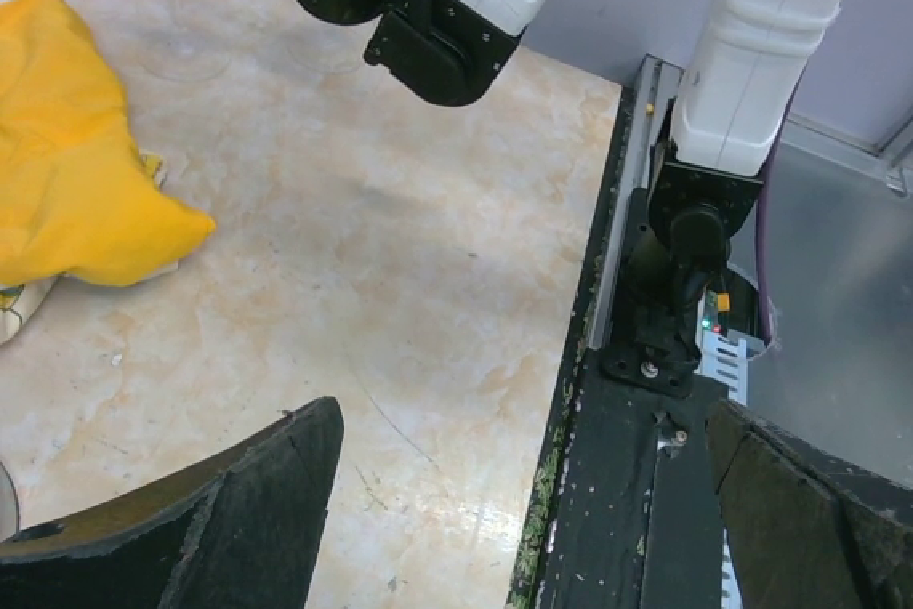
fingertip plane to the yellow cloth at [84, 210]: 198 millimetres
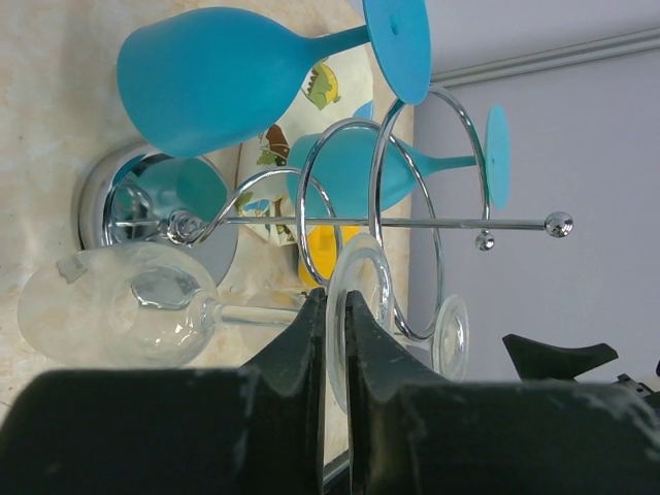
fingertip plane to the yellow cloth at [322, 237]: 232 millimetres
